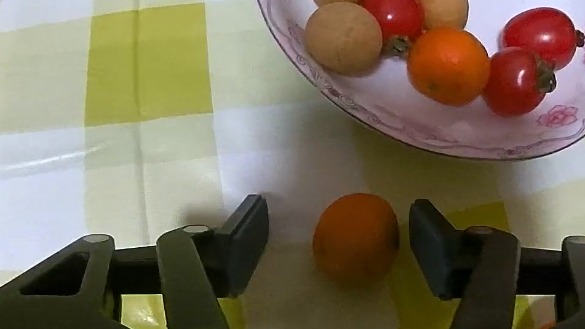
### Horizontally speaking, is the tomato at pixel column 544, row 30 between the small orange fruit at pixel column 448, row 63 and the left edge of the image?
no

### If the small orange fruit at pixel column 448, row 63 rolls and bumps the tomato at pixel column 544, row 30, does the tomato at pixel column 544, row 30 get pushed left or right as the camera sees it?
right

